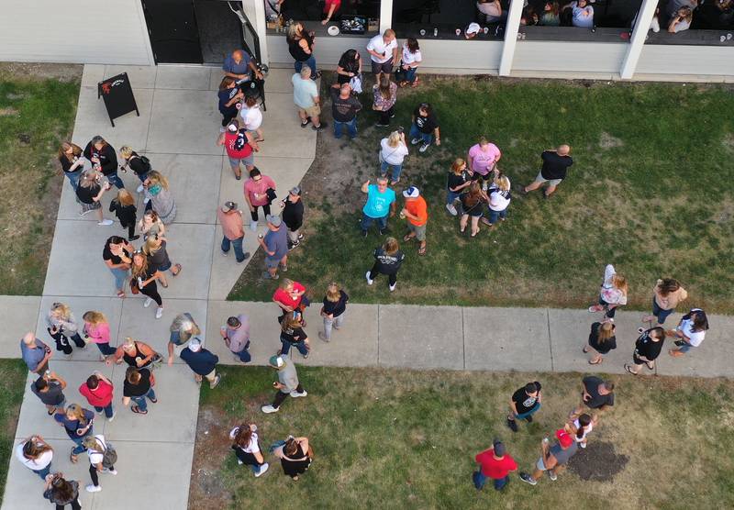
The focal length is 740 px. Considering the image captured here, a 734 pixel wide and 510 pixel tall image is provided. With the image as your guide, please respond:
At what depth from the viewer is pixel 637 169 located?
1352 centimetres

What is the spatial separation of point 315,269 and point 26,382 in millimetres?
4727

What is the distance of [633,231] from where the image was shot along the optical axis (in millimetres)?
12805

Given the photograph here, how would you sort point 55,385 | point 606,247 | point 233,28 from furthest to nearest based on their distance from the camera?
1. point 233,28
2. point 606,247
3. point 55,385

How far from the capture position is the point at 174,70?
14.6 metres

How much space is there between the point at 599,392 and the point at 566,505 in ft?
5.60

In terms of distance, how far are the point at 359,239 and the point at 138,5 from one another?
5966mm

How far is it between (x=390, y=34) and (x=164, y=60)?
4.57 metres

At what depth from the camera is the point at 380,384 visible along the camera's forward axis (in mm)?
11227

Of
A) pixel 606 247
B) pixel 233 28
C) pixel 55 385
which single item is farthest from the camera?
pixel 233 28

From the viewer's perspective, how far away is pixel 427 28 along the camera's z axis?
1439cm

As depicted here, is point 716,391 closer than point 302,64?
Yes

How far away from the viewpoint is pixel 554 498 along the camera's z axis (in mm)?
10367

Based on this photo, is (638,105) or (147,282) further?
(638,105)

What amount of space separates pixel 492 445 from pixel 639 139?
669 cm

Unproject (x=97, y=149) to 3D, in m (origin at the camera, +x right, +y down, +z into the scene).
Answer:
(-4.35, -1.70, 11.94)

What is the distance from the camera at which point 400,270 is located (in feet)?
40.3

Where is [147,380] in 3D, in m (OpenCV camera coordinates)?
(-2.99, 1.71, 10.06)

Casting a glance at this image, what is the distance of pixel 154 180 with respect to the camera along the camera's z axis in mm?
11531

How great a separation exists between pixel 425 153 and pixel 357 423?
5276mm

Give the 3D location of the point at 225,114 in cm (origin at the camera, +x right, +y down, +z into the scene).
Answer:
(-253, -252, 1320)

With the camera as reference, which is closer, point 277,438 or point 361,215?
point 277,438

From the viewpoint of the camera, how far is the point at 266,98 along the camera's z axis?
14.3m
